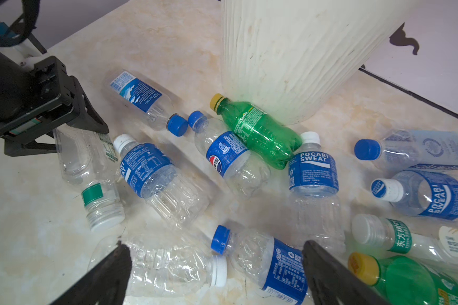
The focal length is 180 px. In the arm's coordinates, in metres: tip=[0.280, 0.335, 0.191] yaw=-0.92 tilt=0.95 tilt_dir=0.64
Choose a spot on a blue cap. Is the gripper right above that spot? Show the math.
Blue cap: at (221, 237)
Where the gripper would land: (213, 251)
Error right in the picture ≈ 0.010 m
Error up in the picture ≈ 0.014 m
Picture right, in the arm's axes = (cos(yaw), sin(yaw)) = (cos(-0.92), sin(-0.92)) = (0.606, -0.796)
Picture up, in the arm's axes = (-sin(yaw), cos(yaw)) = (0.796, 0.606)
Move = error right × picture right + error up × picture up = 0.010 × (0.606, -0.796) + 0.014 × (0.796, 0.606) = (0.017, 0.001) m
Target = tip + move = (0.280, 0.335) + (0.017, 0.001) = (0.297, 0.336) m
Distance to move = √(0.017² + 0.001²) = 0.017 m
Lined up (within 0.02 m)? 0.017 < 0.02, so yes
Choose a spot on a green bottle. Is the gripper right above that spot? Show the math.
Green bottle: at (272, 140)
Where the gripper would land: (213, 251)
Error right in the picture ≈ 0.088 m
Error up in the picture ≈ 0.137 m
Picture right, in the arm's axes = (cos(yaw), sin(yaw)) = (cos(-0.92), sin(-0.92)) = (0.606, -0.796)
Picture up, in the arm's axes = (-sin(yaw), cos(yaw)) = (0.796, 0.606)
Move = error right × picture right + error up × picture up = 0.088 × (0.606, -0.796) + 0.137 × (0.796, 0.606) = (0.162, 0.013) m
Target = tip + move = (0.280, 0.335) + (0.162, 0.013) = (0.442, 0.348) m
Distance to move = √(0.162² + 0.013²) = 0.163 m
Lined up (within 0.02 m)? 0.163 ≥ 0.02, so no
